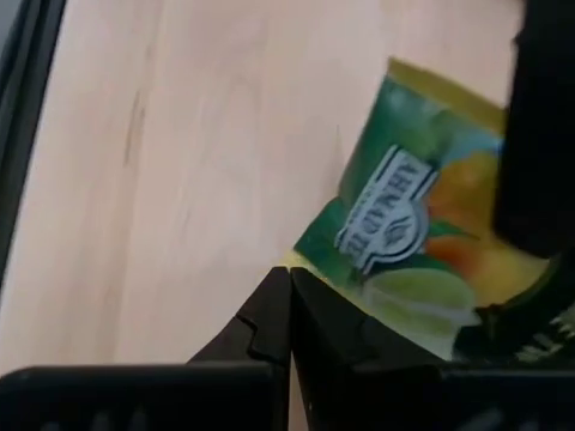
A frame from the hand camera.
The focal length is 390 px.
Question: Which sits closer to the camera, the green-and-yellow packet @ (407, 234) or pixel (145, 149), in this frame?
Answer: The green-and-yellow packet @ (407, 234).

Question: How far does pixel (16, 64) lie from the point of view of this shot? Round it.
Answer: 19 cm.

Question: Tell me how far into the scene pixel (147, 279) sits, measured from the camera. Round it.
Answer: 14 cm.

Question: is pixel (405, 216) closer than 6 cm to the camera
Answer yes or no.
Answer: No.

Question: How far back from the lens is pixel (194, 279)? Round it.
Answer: 13 cm.

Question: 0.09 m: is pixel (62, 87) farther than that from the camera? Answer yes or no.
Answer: Yes.

